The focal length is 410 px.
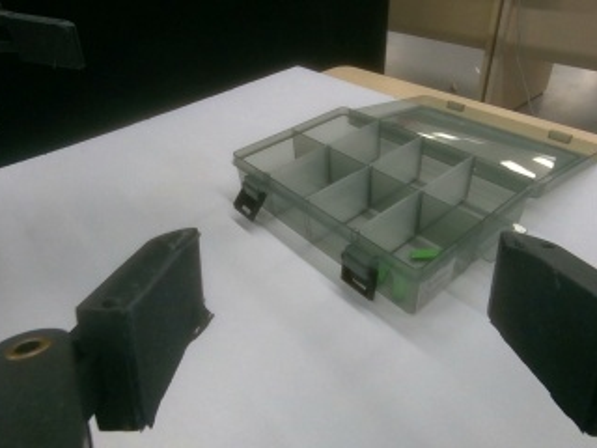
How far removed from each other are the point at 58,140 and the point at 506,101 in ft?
5.74

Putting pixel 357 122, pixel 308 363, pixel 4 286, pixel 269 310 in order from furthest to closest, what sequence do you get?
pixel 357 122 → pixel 4 286 → pixel 269 310 → pixel 308 363

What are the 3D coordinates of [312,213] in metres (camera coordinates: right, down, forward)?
(0.010, -0.007, 0.275)

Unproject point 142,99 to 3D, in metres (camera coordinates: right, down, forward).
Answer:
(-0.259, -0.207, 0.682)

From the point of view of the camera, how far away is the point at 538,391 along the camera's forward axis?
203 mm

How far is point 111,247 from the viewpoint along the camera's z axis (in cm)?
32.6

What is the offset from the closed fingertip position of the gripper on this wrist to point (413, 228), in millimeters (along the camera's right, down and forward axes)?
(72, -3, 180)

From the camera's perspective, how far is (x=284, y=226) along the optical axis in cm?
32.5

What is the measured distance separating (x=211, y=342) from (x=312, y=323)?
0.06 metres

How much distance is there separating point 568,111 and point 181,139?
1.89m

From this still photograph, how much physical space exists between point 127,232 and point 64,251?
4.9 cm

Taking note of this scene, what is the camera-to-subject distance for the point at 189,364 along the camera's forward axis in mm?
235

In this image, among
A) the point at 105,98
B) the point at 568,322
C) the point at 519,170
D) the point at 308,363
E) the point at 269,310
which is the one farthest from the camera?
the point at 105,98

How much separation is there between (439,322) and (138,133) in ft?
1.33

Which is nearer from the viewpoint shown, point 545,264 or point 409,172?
point 545,264

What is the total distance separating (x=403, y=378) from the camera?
0.708 ft

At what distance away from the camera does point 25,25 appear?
0.23 metres

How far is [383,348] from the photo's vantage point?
23.1 cm

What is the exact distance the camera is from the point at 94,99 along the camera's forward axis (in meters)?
0.63

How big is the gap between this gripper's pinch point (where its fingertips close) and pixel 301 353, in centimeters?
14.0

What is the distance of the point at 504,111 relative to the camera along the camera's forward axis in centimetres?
49.5

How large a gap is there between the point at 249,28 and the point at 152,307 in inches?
31.94

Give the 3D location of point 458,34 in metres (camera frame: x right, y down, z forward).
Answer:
(0.635, -0.754, 1.588)

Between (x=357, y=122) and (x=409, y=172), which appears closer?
(x=409, y=172)

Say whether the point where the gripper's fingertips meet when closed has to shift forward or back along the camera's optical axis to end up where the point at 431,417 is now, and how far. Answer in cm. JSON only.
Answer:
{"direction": "forward", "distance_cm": 8.6}

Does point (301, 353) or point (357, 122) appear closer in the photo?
point (301, 353)

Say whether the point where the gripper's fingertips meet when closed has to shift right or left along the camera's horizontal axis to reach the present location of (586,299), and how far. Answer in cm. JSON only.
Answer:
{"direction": "right", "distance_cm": 3.8}
